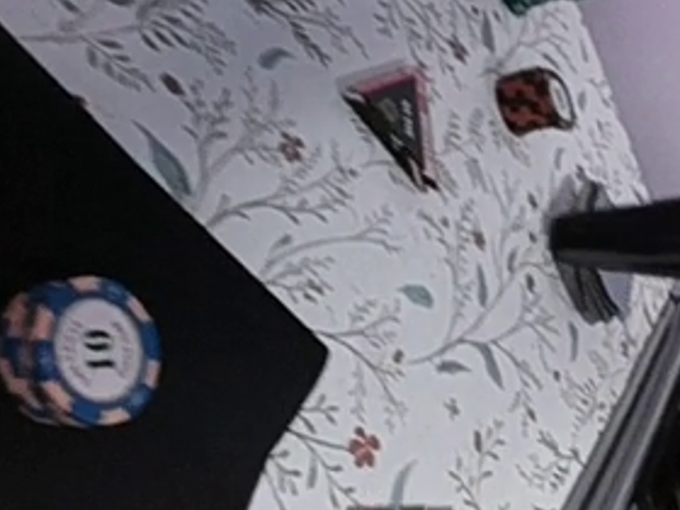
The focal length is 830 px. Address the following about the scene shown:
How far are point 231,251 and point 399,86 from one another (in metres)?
0.146

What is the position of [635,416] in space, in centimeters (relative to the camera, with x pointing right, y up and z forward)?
(20.7, -11.7, 55.3)

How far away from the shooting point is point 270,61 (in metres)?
0.331

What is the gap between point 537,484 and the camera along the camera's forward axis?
1.386 ft

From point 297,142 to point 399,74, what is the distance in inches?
3.70

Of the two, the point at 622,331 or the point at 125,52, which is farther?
the point at 622,331

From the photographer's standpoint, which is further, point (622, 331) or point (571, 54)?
point (571, 54)

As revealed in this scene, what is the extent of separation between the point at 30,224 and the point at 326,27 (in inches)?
7.51

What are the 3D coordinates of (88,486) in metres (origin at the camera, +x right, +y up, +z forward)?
(-0.071, -0.066, 0.221)

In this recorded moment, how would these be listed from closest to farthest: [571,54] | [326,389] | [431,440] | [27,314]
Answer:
[27,314], [326,389], [431,440], [571,54]

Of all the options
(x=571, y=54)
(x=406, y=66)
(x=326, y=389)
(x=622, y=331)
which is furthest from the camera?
(x=571, y=54)

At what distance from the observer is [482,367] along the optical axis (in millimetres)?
406

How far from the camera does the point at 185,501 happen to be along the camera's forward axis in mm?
246

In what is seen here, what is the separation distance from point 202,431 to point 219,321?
1.42 inches

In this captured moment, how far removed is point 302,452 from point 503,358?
0.540 ft

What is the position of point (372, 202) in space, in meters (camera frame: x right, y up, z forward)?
(0.014, 0.023, 0.364)

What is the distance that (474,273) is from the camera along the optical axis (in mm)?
420

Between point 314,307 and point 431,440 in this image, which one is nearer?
point 314,307

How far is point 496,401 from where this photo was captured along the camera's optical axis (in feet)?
1.341

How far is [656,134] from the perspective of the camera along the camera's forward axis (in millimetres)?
724

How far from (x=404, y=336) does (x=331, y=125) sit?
97mm

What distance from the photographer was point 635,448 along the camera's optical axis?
0.541 m

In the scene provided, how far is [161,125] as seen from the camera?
277 mm
